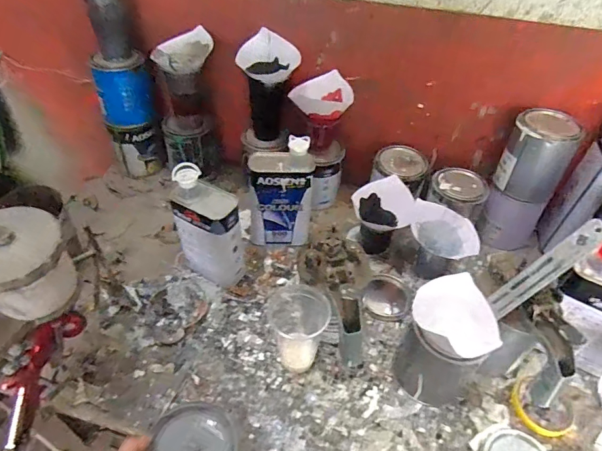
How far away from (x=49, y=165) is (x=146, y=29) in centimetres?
70.8

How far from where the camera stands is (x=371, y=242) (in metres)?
0.819

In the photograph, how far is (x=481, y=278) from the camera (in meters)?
0.641

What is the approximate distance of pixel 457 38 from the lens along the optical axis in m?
0.745

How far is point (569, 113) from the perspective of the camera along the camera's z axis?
74.6 cm

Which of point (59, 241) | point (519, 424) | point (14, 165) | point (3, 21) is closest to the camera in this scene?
point (59, 241)

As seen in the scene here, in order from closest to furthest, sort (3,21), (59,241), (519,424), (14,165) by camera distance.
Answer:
(59,241), (519,424), (3,21), (14,165)

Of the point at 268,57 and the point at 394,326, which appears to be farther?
the point at 268,57

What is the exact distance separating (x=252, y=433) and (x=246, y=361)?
4.19 inches

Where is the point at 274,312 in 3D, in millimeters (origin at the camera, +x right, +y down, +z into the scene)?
(-46, 152, 733)

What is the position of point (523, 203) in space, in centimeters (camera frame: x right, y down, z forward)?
(42.0, -4.1, 79.3)

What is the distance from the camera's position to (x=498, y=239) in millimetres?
838

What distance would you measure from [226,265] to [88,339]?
0.245 metres

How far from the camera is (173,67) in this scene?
2.503ft

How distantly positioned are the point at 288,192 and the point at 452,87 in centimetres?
36.9

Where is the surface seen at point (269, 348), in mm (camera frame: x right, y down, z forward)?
(-50, 200, 682)

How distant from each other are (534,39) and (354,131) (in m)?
0.344

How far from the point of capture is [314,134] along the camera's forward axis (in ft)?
2.754

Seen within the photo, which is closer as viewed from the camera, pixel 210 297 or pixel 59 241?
pixel 59 241

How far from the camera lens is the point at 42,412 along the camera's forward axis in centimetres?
55.9

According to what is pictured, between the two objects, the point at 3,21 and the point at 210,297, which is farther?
the point at 3,21

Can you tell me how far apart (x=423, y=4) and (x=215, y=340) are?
2.128 feet

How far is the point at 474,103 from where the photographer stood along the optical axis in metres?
0.795
